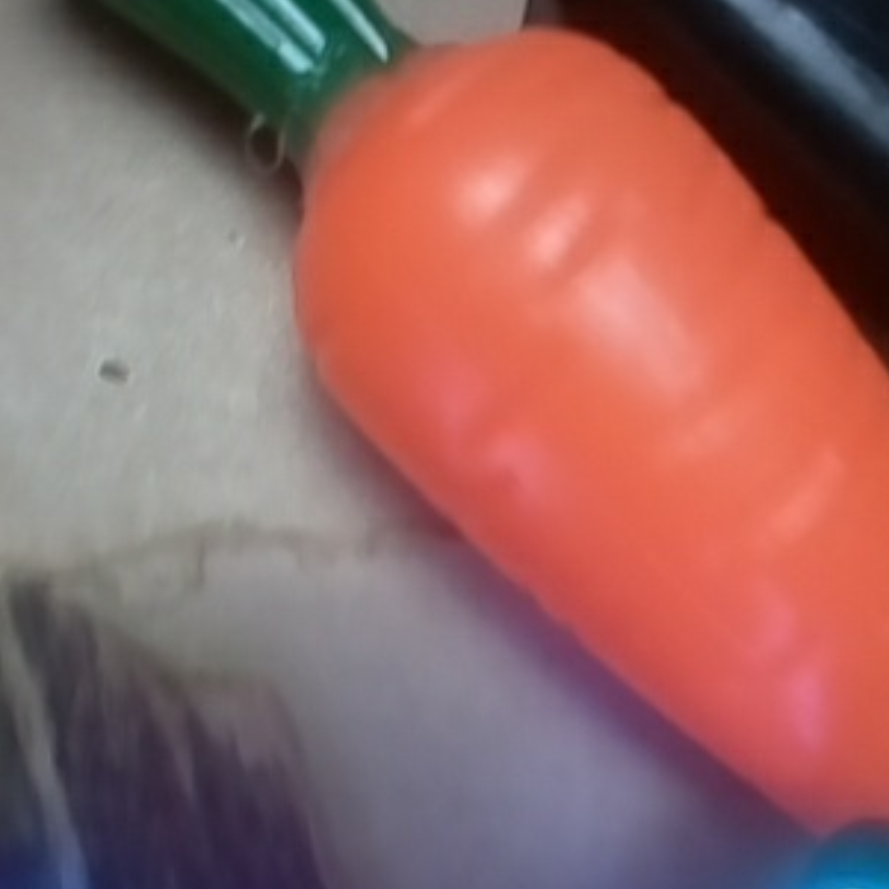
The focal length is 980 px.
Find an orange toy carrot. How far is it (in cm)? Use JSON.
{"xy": [559, 305], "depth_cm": 5.8}
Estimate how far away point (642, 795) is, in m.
0.079
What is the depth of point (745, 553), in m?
0.060
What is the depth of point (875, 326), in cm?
6.9
